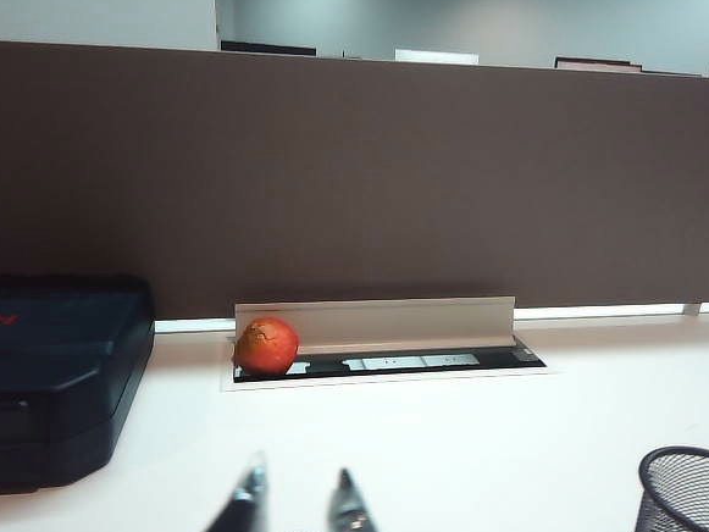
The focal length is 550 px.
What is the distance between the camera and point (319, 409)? 56.5 centimeters
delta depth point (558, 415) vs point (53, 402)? 15.3 centimeters
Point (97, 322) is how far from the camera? 52.8 centimeters
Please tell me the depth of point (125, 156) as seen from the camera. 62.5 centimeters
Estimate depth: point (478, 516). 43.1 centimeters
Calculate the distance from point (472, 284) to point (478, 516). 37.5 centimeters
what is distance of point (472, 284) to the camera 76.0 centimeters
